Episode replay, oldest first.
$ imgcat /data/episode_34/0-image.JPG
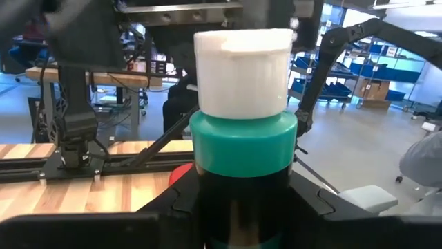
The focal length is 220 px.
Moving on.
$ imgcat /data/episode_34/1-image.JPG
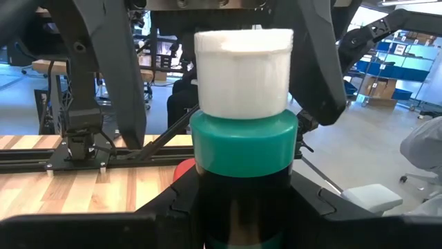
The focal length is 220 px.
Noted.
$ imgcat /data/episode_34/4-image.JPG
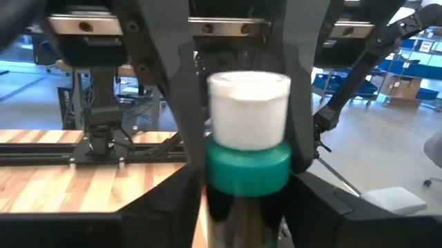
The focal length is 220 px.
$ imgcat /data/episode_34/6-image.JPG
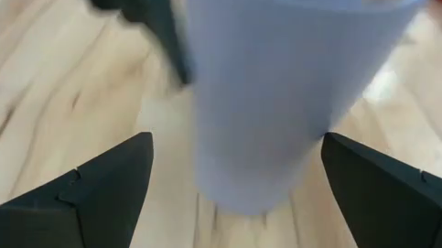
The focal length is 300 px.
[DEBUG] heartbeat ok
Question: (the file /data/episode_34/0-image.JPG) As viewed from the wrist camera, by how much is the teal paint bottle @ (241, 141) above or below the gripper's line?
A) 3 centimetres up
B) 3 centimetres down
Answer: A

